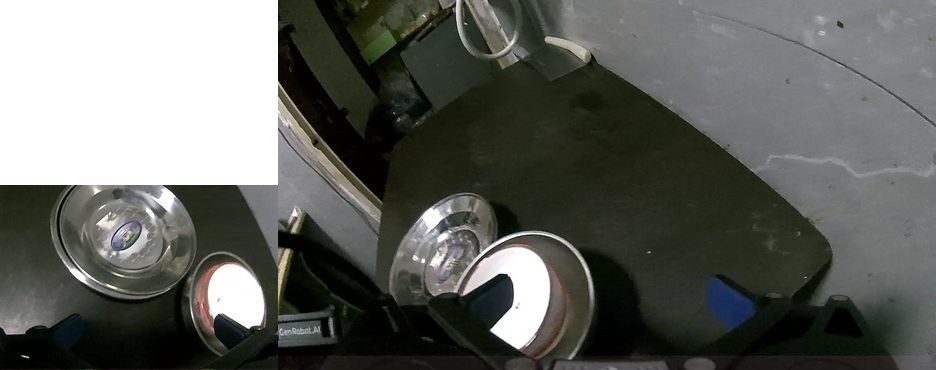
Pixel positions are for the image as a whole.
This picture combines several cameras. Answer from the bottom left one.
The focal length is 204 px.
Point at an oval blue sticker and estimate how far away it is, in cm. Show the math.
Pixel: (123, 235)
Edges: (118, 228), (134, 243)
Size in the image = √((134 - 118)² + (243 - 228)²) = 22 px
Real size ≈ 2.5 cm
Distance = focal length · real size / size in the image = 204 · 2.5 / 22 = 23.2 cm
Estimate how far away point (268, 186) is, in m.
0.353
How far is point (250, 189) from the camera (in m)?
0.395
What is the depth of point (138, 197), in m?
0.250
